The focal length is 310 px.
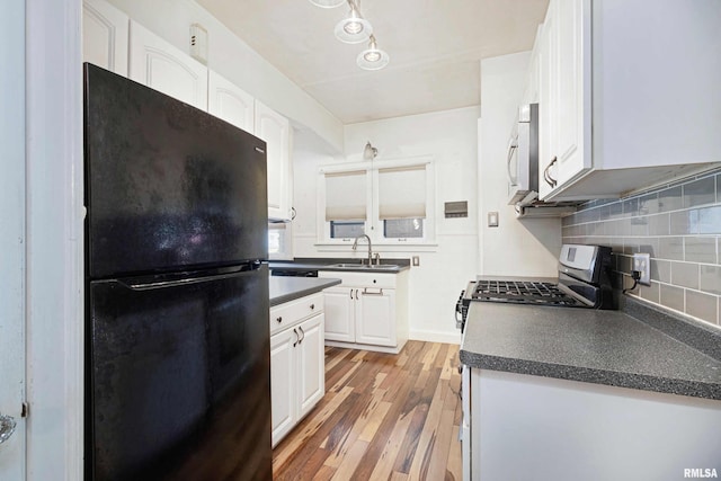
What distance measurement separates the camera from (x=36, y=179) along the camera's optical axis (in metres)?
0.60

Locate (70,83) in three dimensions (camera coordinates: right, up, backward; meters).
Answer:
(-0.60, 0.32, -0.65)

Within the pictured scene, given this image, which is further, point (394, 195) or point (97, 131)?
point (394, 195)

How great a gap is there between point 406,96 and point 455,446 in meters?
2.93

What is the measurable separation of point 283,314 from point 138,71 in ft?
4.00

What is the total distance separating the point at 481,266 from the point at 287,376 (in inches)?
65.2

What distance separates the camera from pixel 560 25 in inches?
42.8

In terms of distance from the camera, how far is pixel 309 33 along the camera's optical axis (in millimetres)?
2154

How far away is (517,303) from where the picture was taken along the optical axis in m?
1.43

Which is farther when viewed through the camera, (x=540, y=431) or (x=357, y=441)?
(x=357, y=441)

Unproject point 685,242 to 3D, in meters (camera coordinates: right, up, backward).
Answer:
(0.96, -0.01, -0.92)

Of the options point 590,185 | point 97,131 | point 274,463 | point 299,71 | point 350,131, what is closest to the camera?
point 97,131

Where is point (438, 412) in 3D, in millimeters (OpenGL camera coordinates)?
(514, -1132, -2057)

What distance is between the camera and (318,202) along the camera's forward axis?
3.96 meters

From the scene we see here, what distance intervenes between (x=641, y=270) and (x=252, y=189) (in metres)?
1.50

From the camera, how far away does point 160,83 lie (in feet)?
4.26

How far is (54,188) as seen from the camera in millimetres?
620

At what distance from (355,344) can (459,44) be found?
2.81m

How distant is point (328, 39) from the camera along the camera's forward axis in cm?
223

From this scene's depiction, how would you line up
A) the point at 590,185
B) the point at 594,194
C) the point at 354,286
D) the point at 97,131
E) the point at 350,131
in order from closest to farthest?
1. the point at 97,131
2. the point at 590,185
3. the point at 594,194
4. the point at 354,286
5. the point at 350,131

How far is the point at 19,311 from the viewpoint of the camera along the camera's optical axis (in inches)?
23.0

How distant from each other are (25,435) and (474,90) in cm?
347
